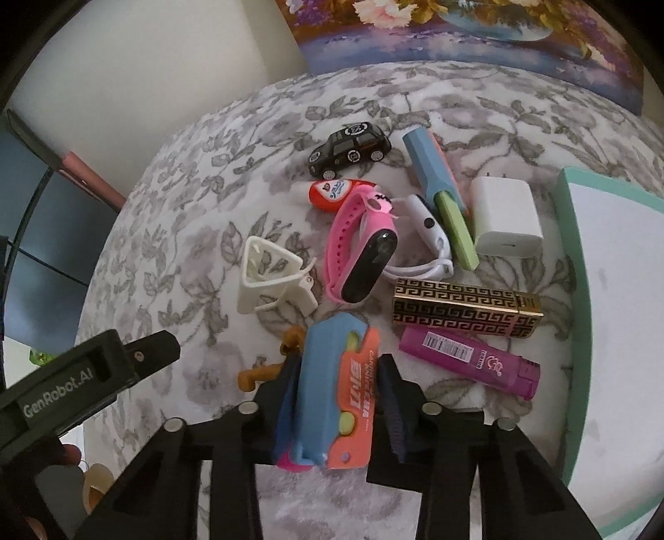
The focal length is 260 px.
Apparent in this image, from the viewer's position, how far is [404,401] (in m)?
0.080

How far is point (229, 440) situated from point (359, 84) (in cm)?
37.4

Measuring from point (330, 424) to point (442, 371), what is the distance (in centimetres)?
7.0

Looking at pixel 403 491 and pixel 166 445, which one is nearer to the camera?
pixel 166 445

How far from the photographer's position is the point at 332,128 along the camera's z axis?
0.748 feet

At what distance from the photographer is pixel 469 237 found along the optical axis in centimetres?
12.1

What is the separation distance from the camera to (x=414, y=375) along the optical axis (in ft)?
0.423

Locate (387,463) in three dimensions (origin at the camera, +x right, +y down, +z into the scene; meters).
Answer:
(0.023, 0.078, 0.096)

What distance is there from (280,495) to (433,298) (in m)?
0.154

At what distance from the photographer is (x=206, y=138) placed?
1.194 feet

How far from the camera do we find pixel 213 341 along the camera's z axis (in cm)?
18.6

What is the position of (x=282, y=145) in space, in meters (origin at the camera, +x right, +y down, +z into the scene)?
(-0.061, -0.165, 0.248)

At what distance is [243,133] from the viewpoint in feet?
0.998

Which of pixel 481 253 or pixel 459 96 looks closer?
pixel 481 253

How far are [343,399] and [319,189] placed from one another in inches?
5.62

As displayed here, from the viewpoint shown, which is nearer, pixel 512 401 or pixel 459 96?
pixel 512 401

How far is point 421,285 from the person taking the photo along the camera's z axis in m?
0.121
